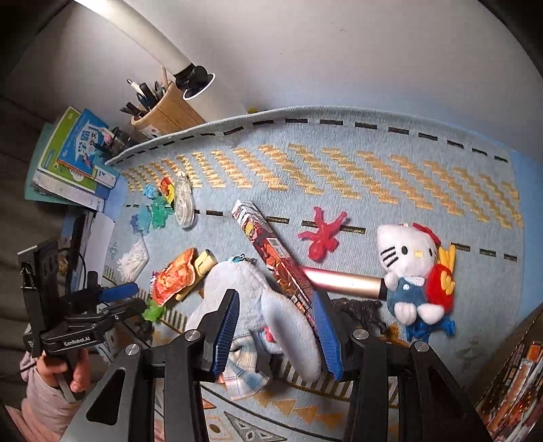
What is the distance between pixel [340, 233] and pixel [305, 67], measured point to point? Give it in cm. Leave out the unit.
20.0
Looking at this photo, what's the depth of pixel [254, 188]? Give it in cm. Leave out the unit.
23.1
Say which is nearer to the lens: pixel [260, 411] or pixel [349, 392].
pixel [349, 392]
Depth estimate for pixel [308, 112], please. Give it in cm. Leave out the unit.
19.7
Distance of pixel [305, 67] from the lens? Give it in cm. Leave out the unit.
18.1
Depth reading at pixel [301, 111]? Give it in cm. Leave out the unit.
19.7
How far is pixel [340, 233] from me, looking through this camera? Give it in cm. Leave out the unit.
20.1
